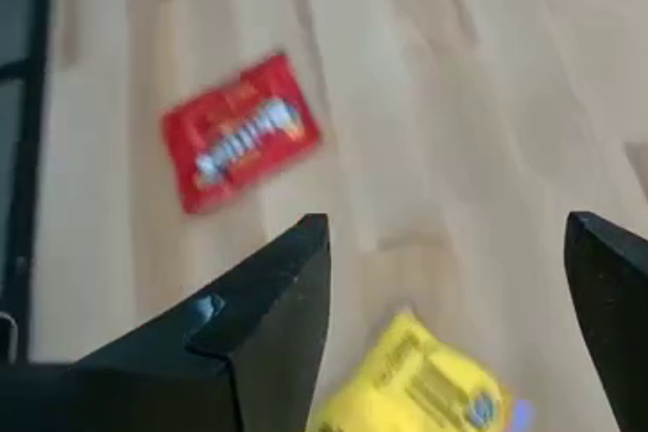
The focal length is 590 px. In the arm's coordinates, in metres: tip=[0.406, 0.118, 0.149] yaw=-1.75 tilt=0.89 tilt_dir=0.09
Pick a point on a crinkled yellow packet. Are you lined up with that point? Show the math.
Crinkled yellow packet: pixel (417, 418)
Going straight down, the gripper lands at: (552, 358)
Gap right in the image ≈ -0.048 m
Gap up in the image ≈ -0.024 m
Image right, in the arm's axes = (cos(yaw), sin(yaw)) = (cos(-1.75), sin(-1.75)) = (-0.178, -0.984)
Image up, in the arm's axes = (-sin(yaw), cos(yaw)) = (0.984, -0.178)
Move = gap right × image right + gap up × image up = -0.048 × (-0.178, -0.984) + (-0.024) × (0.984, -0.178) = (-0.015, 0.052) m
New position = tip + move = (0.406, 0.118) + (-0.015, 0.052) = (0.391, 0.170) m
Distance to move = √((-0.015)² + 0.052²) = 0.054 m
Lined up (within 0.02 m)? 0.054 ≥ 0.02, so no
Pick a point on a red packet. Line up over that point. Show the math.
Red packet: pixel (242, 129)
Going straight down, the gripper lands at: (552, 358)
Gap right in the image ≈ -0.150 m
Gap up in the image ≈ 0.119 m
Image right, in the arm's axes = (cos(yaw), sin(yaw)) = (cos(-1.75), sin(-1.75)) = (-0.178, -0.984)
Image up, in the arm's axes = (-sin(yaw), cos(yaw)) = (0.984, -0.178)
Move = gap right × image right + gap up × image up = -0.150 × (-0.178, -0.984) + 0.119 × (0.984, -0.178) = (0.144, 0.126) m
New position = tip + move = (0.406, 0.118) + (0.144, 0.126) = (0.550, 0.244) m
Distance to move = √(0.144² + 0.126²) = 0.191 m
Lined up before the move (within 0.02 m)? 0.191 ≥ 0.02, so no
